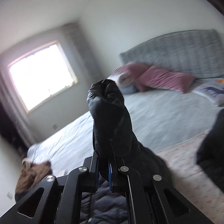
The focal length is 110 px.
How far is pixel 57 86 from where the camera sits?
228.5 cm

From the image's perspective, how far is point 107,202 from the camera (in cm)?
27.6

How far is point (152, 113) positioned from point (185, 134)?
36.2 centimetres

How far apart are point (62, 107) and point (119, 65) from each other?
1.577m

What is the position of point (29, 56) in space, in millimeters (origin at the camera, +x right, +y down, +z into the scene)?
(-1922, -1410, 1692)

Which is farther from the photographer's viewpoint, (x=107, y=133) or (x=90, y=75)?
(x=90, y=75)

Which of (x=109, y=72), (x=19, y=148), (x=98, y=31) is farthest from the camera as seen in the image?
(x=109, y=72)

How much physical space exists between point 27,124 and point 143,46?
2547 mm

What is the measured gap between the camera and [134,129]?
0.700 meters

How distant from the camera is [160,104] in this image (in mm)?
870

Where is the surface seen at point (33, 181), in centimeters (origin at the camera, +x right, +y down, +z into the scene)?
(-50.9, 45.0, 43.3)

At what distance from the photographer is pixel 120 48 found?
5.842 feet

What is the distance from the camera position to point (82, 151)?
27.19 inches

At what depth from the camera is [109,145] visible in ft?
0.331

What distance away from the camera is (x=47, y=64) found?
6.754ft

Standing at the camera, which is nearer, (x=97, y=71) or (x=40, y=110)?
(x=40, y=110)

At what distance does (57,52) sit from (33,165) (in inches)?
102.89
